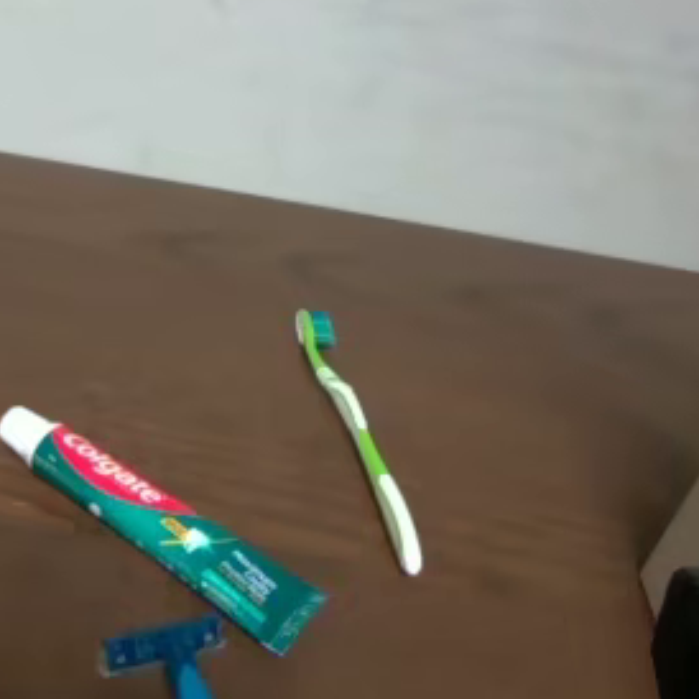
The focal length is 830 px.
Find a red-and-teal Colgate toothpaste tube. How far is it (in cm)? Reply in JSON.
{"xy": [269, 600], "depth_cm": 29.2}
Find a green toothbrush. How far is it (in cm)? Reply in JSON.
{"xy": [315, 325], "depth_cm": 45.4}
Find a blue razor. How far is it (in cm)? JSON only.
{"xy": [167, 644], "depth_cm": 28.0}
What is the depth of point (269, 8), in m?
0.55
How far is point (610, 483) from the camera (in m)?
0.40
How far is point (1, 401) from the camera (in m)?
0.38
